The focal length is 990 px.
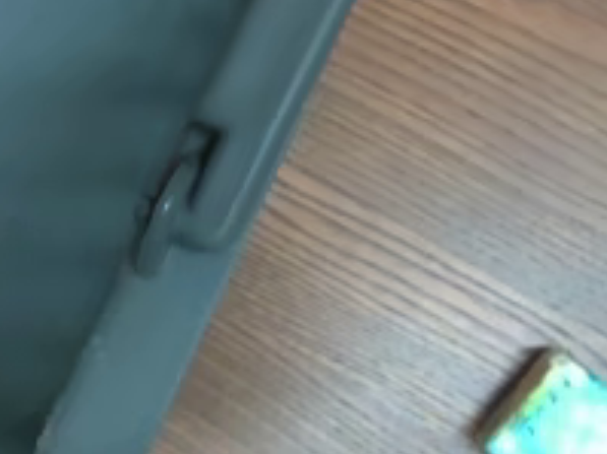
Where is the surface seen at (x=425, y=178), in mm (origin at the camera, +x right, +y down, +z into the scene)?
(53, -22, 441)

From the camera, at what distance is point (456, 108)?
0.444 metres

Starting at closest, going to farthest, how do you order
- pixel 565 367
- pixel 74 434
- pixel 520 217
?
pixel 74 434 → pixel 565 367 → pixel 520 217

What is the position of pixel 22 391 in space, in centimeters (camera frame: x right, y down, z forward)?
(-11.6, 6.8, 40.5)

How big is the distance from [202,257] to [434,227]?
0.287 meters

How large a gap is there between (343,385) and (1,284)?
0.151 m

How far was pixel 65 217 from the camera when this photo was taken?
1.349 feet

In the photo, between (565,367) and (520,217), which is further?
(520,217)

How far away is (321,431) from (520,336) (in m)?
0.095

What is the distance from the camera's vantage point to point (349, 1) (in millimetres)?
162

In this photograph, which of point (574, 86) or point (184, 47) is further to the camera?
point (574, 86)

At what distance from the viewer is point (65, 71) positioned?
0.415 m

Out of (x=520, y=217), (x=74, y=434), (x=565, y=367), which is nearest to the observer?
(x=74, y=434)

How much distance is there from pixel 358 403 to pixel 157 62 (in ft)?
0.557

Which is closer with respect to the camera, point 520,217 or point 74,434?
point 74,434

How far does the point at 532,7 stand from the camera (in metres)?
0.449

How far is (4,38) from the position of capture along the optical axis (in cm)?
41.5

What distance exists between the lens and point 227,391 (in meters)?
0.431

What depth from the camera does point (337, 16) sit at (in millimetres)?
161

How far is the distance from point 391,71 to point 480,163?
0.184ft

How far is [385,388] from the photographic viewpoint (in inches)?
17.07

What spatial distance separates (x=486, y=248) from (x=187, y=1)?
168 mm

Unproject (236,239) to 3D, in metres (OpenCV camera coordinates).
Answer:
(-0.011, 0.002, 0.160)
